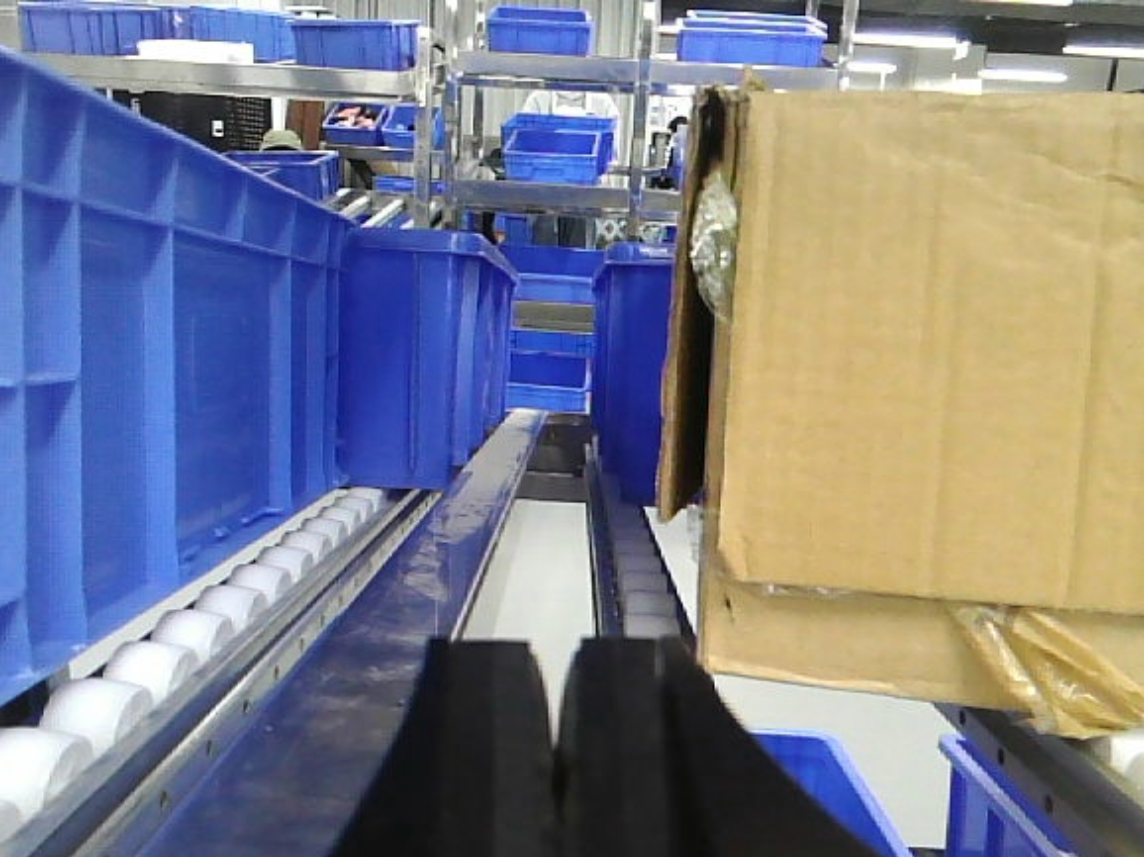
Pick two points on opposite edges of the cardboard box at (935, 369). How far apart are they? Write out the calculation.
Physical size: about 18.9 cm
Edges: (916, 698), (951, 95)
Apparent size = sqrt((951 - 916)^2 + (698 - 95)^2) = 604 px
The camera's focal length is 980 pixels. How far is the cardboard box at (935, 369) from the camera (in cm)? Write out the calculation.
Depth = focal length * physical size / apparent size = 980 * 18.9 / 604 = 30.7 cm
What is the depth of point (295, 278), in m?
0.519
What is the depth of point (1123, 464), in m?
0.303
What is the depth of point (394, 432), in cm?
64.3
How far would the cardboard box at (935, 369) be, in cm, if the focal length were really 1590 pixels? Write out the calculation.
Depth = focal length * physical size / apparent size = 1590 * 18.9 / 604 = 49.8 cm
